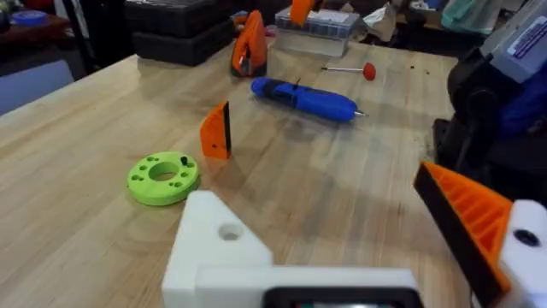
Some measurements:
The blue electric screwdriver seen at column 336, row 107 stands 4.2 cm high.
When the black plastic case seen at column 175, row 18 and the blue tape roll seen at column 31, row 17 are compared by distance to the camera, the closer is the black plastic case.
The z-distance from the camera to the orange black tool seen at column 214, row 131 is 43.4 cm.
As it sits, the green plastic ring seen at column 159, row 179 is 2.5 cm tall.
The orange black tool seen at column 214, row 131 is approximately 4.1 cm in width.
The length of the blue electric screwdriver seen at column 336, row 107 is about 21.6 cm.
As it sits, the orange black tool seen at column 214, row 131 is 8.0 cm tall.
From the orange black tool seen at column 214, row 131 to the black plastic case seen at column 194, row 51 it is 35.3 cm.
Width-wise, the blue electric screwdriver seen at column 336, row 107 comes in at 3.9 cm.
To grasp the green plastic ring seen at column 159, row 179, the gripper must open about 8.5 cm.
